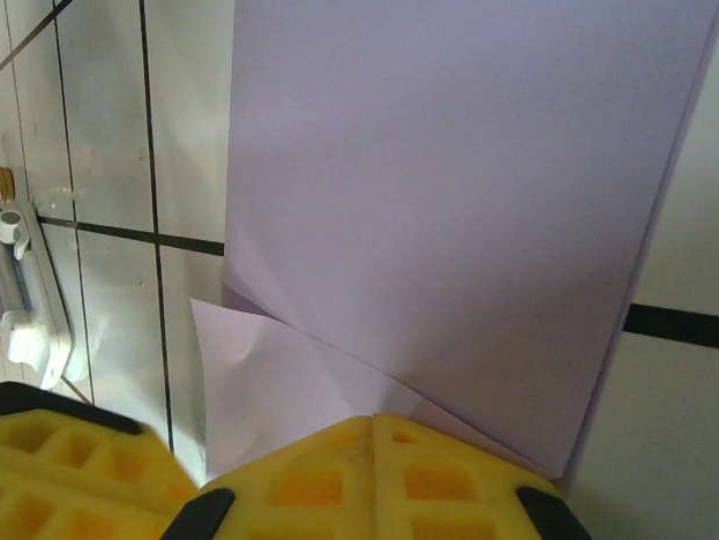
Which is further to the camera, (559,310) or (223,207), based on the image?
(223,207)

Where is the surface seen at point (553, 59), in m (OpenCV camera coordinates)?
(0.027, -0.030, 0.064)

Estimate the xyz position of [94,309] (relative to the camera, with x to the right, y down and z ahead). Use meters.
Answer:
(-0.133, 0.020, 0.227)

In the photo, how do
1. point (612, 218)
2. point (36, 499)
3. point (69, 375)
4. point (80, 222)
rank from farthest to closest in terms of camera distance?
point (69, 375), point (80, 222), point (36, 499), point (612, 218)

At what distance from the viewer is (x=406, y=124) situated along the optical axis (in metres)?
0.083

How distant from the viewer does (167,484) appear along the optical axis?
111 millimetres

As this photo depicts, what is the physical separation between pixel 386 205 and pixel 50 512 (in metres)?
0.096

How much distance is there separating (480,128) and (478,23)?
0.053 ft

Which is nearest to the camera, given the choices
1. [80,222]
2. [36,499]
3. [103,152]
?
[36,499]

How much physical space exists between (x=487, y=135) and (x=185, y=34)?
0.106 meters

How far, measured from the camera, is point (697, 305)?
55 millimetres

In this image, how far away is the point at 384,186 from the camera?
0.088m

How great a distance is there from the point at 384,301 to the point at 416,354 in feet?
0.040

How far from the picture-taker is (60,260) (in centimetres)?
26.0

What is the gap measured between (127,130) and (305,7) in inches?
4.20

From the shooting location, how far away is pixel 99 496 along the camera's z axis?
0.329ft

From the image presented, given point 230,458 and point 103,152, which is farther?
point 103,152

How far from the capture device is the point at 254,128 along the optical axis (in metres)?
0.115

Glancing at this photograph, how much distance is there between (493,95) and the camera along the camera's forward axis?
0.232ft

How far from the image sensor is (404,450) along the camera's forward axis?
2.92 inches

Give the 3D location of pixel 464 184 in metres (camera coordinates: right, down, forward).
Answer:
(0.018, -0.014, 0.076)

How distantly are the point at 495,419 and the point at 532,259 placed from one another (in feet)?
0.093

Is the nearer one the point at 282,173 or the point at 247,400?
the point at 282,173
